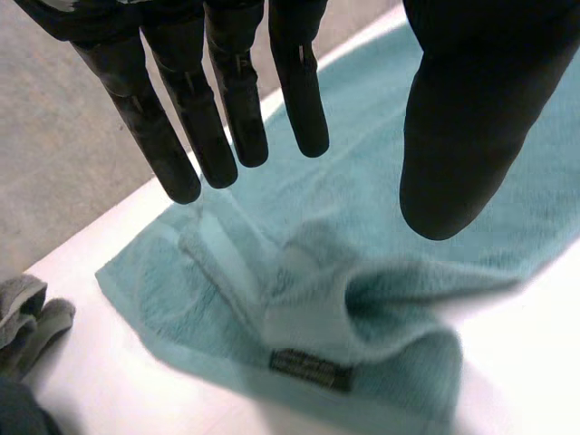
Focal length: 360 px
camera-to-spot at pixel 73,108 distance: 568 mm
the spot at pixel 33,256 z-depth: 608 mm
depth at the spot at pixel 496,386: 154 mm
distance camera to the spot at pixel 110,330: 316 mm
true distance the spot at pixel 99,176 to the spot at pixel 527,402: 656 mm
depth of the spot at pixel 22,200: 575 mm
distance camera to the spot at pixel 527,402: 145 mm
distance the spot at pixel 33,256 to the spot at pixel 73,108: 263 mm
